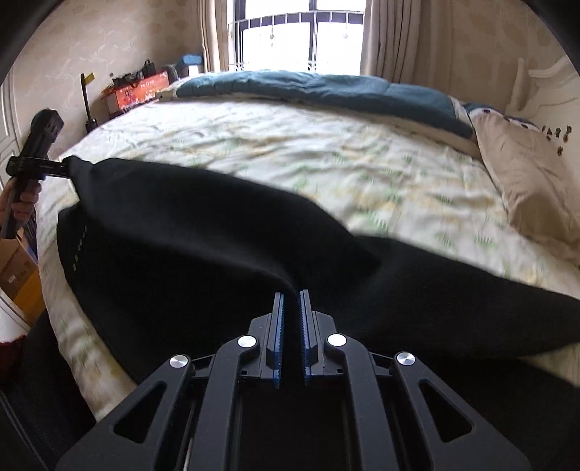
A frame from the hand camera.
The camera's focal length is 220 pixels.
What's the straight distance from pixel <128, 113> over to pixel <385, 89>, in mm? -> 1257 mm.
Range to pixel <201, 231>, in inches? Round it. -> 7 in.
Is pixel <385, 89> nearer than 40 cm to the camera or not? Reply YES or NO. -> NO.
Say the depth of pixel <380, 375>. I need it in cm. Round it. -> 6 cm.
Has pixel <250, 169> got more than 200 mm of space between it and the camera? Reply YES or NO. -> YES.
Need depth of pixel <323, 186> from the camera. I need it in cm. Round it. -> 29 cm.
